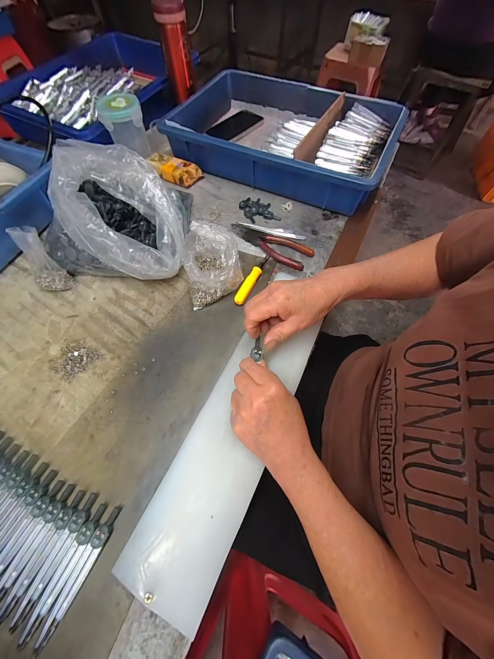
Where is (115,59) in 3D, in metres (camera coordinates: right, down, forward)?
(-0.368, -0.752, 0.682)

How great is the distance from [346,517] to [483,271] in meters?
0.252

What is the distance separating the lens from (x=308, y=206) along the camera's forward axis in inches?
18.43

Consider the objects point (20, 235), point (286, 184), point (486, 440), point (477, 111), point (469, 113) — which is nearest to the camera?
point (486, 440)

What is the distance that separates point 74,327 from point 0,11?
1.797 m

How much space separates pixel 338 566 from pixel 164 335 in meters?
0.310

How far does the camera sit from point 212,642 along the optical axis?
2.052 feet

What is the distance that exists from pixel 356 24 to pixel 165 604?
6.295ft

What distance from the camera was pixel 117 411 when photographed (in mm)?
304

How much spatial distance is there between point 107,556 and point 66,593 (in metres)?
0.040

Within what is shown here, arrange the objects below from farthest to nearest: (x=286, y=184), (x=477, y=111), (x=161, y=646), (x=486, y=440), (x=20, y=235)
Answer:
(x=477, y=111) → (x=286, y=184) → (x=20, y=235) → (x=161, y=646) → (x=486, y=440)

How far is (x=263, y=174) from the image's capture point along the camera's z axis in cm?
45.4

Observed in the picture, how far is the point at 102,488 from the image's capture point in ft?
0.869

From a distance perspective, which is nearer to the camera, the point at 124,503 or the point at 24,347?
the point at 124,503

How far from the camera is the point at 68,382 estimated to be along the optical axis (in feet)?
1.042

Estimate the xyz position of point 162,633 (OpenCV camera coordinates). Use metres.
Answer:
(-0.074, 0.268, 0.215)

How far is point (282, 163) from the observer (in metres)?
0.414

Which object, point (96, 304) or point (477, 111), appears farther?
point (477, 111)

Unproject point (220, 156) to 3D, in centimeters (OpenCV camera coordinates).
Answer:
(-5.0, -32.9, 46.5)

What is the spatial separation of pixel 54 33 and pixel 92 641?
2.530m

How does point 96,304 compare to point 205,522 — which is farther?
point 96,304

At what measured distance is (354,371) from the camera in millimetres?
365

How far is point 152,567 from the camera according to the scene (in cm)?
23.0
